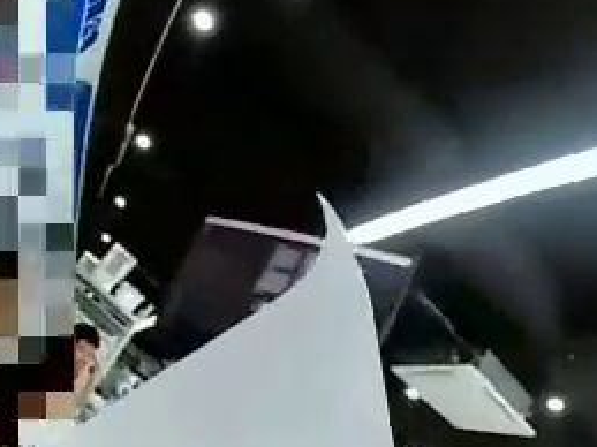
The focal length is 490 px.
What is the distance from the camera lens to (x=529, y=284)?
2.66 metres

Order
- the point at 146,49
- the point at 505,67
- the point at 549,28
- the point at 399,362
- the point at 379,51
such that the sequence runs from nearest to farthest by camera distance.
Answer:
the point at 549,28, the point at 505,67, the point at 379,51, the point at 146,49, the point at 399,362

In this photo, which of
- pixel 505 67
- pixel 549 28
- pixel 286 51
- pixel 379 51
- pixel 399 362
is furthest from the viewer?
pixel 399 362

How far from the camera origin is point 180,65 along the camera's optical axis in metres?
3.20

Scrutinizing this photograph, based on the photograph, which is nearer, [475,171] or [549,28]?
[549,28]

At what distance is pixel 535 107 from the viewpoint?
2000 millimetres

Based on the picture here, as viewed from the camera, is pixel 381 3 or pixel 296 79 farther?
pixel 296 79

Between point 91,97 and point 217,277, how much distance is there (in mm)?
2709

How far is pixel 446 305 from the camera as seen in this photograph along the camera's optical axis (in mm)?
3251

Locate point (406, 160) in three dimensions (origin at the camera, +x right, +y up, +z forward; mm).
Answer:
(589, 369, 2681)

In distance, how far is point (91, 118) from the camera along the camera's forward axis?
3616mm

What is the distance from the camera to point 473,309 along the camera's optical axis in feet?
10.16

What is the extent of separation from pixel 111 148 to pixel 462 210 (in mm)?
3452

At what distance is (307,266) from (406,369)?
112.36 inches

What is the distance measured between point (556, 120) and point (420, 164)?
0.83 metres

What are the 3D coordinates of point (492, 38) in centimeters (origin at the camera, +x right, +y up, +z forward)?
(78.6, 86.9, 192.9)

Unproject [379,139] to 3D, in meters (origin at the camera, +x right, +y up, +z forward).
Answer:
(0.434, 0.486, 2.707)

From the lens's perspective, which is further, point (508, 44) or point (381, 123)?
point (381, 123)

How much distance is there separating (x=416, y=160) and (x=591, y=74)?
3.636 feet

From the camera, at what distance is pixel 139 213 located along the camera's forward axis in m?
5.08

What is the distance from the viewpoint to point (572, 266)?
236.5 centimetres

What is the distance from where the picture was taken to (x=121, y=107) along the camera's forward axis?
12.117 ft

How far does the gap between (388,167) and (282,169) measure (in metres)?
0.84
